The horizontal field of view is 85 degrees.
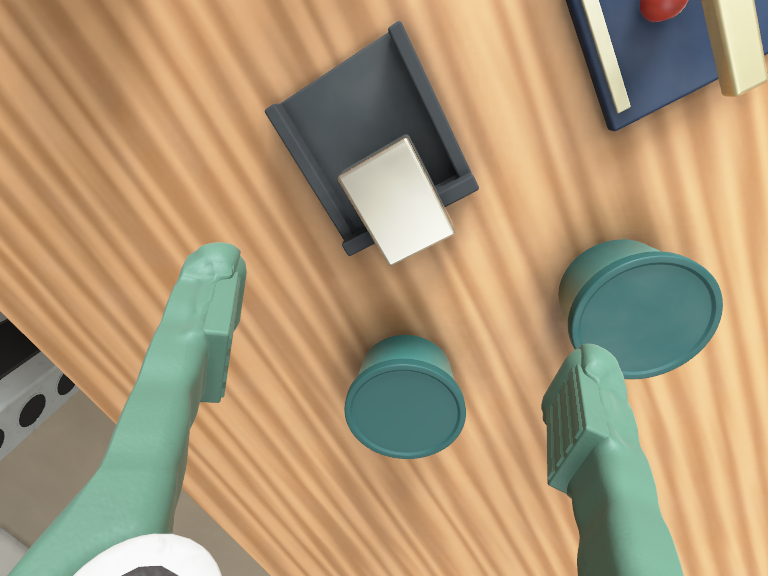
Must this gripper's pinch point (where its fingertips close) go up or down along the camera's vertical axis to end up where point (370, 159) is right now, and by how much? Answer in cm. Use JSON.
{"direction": "up", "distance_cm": 9.9}

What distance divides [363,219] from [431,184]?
0.173ft

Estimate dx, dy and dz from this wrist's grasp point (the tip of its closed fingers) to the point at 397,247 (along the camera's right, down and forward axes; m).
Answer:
(0.004, -0.043, 0.168)

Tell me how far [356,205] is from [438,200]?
5.7 cm

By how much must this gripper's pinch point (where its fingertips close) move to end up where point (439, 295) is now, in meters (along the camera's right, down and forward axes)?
(0.044, -0.007, 0.241)

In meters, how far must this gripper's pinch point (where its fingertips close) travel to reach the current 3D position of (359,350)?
0.278

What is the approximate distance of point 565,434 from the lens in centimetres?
10.9

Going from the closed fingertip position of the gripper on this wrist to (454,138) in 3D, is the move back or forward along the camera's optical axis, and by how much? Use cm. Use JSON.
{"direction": "forward", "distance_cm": 16.0}

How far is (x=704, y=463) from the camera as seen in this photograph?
43.9 cm

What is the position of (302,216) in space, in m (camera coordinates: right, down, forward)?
(-0.069, -0.060, 0.353)

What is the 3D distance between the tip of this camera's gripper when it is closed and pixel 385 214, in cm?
17.1

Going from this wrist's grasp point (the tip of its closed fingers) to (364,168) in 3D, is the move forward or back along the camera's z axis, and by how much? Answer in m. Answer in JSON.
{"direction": "forward", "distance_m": 0.145}

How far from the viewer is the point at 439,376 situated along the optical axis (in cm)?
34.0

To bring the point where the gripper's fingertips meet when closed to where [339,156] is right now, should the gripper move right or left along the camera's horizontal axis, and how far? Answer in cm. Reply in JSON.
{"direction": "left", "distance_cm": 4.0}

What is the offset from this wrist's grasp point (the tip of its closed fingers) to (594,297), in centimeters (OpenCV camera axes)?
(14.6, -0.7, 16.9)

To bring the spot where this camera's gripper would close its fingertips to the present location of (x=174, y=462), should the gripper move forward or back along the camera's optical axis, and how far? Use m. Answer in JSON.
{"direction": "back", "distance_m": 0.068}

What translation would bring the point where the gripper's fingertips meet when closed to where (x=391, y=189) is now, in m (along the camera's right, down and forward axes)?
(-0.001, -0.081, 0.150)

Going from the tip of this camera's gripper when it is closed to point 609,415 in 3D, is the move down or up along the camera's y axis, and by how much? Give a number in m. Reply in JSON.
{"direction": "down", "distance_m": 0.018}

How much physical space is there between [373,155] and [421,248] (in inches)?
2.85

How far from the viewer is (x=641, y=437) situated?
16.92 inches
